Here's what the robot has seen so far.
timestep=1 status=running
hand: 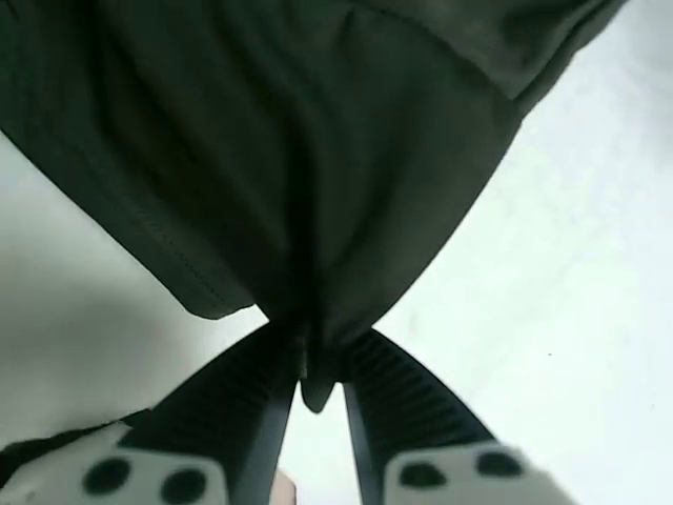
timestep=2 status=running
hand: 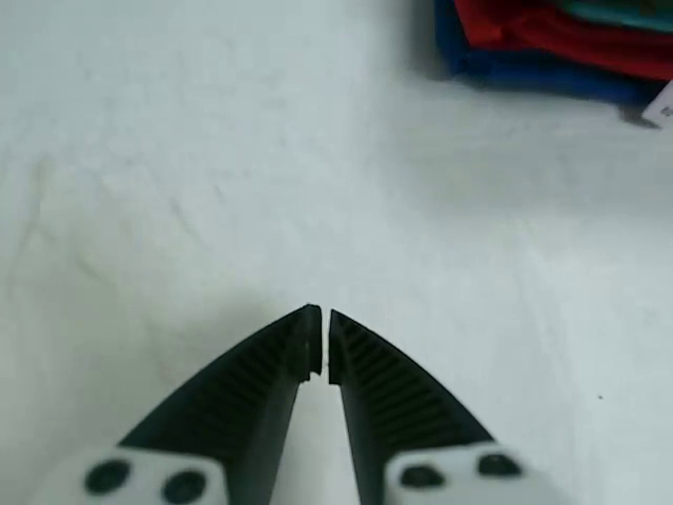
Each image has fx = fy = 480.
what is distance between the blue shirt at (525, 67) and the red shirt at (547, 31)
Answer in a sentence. The red shirt at (547, 31) lies at a distance from the blue shirt at (525, 67) of about 19 millimetres.
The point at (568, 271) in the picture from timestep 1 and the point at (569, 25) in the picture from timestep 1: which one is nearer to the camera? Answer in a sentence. Weighing the point at (568, 271) in the picture from timestep 1 against the point at (569, 25) in the picture from timestep 1 for camera distance, the nearer is the point at (569, 25) in the picture from timestep 1.
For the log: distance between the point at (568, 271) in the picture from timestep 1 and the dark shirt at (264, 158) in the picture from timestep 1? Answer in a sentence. The segment joining the point at (568, 271) in the picture from timestep 1 and the dark shirt at (264, 158) in the picture from timestep 1 has a length of 123 millimetres.
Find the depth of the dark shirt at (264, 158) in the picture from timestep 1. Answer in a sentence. The dark shirt at (264, 158) in the picture from timestep 1 is at a depth of 155 millimetres.
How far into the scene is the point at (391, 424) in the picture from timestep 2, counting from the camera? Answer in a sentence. The distance from the camera to the point at (391, 424) in the picture from timestep 2 comes out to 88 millimetres.
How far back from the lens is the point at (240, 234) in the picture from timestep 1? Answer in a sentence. The point at (240, 234) in the picture from timestep 1 sits 158 millimetres from the camera.
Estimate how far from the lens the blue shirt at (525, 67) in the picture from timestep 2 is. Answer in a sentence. The scene depth at the blue shirt at (525, 67) in the picture from timestep 2 is 174 millimetres.
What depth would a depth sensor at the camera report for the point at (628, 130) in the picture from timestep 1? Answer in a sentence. The distance between the lens and the point at (628, 130) in the picture from timestep 1 is 172 millimetres.
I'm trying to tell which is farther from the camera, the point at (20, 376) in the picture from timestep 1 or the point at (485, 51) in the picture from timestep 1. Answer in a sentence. Comparing the point at (485, 51) in the picture from timestep 1 and the point at (20, 376) in the picture from timestep 1, the more distant object is the point at (20, 376) in the picture from timestep 1.
